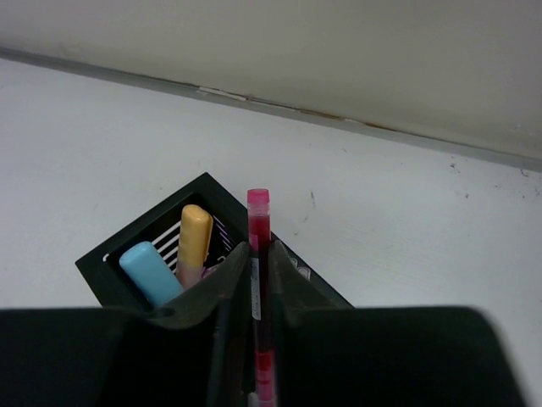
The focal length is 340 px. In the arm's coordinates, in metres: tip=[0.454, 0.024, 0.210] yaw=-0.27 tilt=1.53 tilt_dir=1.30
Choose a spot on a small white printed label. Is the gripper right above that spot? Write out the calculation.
Small white printed label: pixel (255, 263)
Going straight down, the gripper lands at: (260, 249)
Error right in the picture: about -0.001 m
Error up in the picture: about -0.010 m
Picture right, in the arm's axes = (cos(yaw), sin(yaw)) = (cos(-0.27), sin(-0.27)) = (0.964, -0.267)
Picture up, in the arm's axes = (-sin(yaw), cos(yaw)) = (0.267, 0.964)
Move = error right * picture right + error up * picture up = -0.001 * (0.964, -0.267) + (-0.010) * (0.267, 0.964) = (-0.004, -0.009) m
New position = tip + move = (0.454, 0.024) + (-0.004, -0.009) = (0.450, 0.015) m
Distance to move = sqrt((-0.004)^2 + (-0.009)^2) = 0.010 m
Lined up (within 0.02 m)? 0.010 < 0.02, so yes
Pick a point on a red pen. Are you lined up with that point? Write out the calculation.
Red pen: pixel (258, 197)
Going straight down, the gripper lands at: (260, 249)
Error right in the picture: about 0.001 m
Error up in the picture: about 0.013 m
Picture right, in the arm's axes = (cos(yaw), sin(yaw)) = (cos(-0.27), sin(-0.27)) = (0.964, -0.267)
Picture up, in the arm's axes = (-sin(yaw), cos(yaw)) = (0.267, 0.964)
Move = error right * picture right + error up * picture up = 0.001 * (0.964, -0.267) + 0.013 * (0.267, 0.964) = (0.004, 0.012) m
New position = tip + move = (0.454, 0.024) + (0.004, 0.012) = (0.458, 0.036) m
Distance to move = sqrt(0.004^2 + 0.012^2) = 0.013 m
Lined up (within 0.02 m)? 0.013 < 0.02, so yes
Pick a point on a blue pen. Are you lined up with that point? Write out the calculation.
Blue pen: pixel (144, 264)
Going straight down, the gripper lands at: (260, 249)
Error right in the picture: about -0.080 m
Error up in the picture: about 0.026 m (measured in the arm's xy plane; from this camera angle, the point appears below the landing spot)
Picture right, in the arm's axes = (cos(yaw), sin(yaw)) = (cos(-0.27), sin(-0.27)) = (0.964, -0.267)
Picture up, in the arm's axes = (-sin(yaw), cos(yaw)) = (0.267, 0.964)
Move = error right * picture right + error up * picture up = -0.080 * (0.964, -0.267) + 0.026 * (0.267, 0.964) = (-0.070, 0.046) m
New position = tip + move = (0.454, 0.024) + (-0.070, 0.046) = (0.384, 0.070) m
Distance to move = sqrt((-0.070)^2 + 0.046^2) = 0.084 m
Lined up (within 0.02 m)? 0.084 >= 0.02, so no
